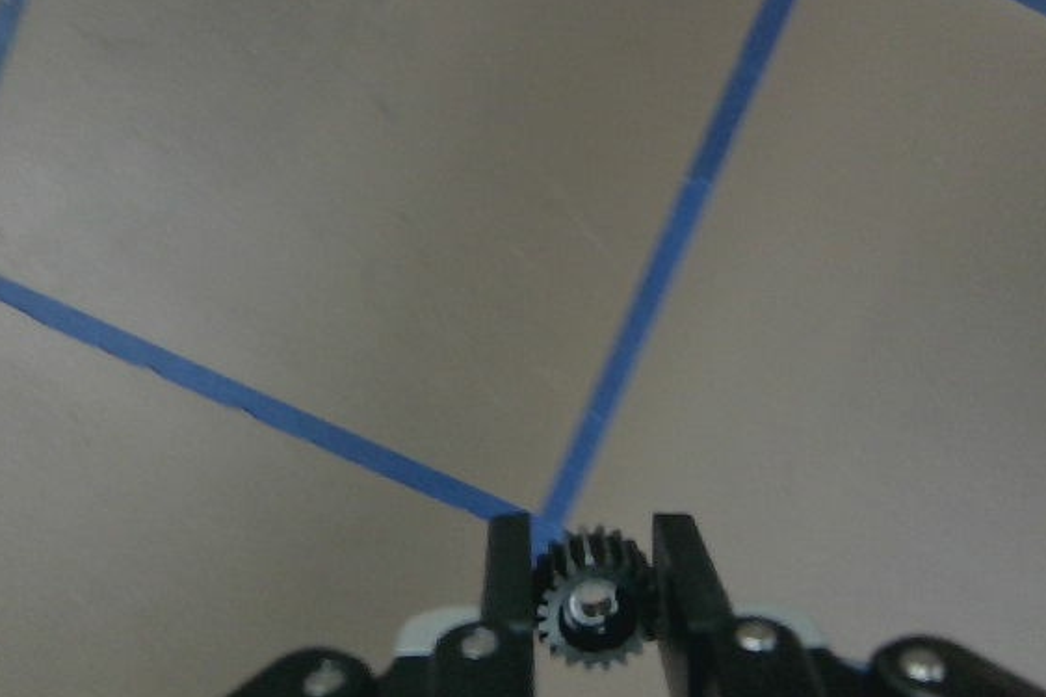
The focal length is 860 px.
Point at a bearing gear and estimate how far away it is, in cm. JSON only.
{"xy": [591, 575], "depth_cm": 13.8}
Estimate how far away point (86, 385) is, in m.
0.310
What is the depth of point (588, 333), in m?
0.305
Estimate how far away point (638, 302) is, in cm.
30.3
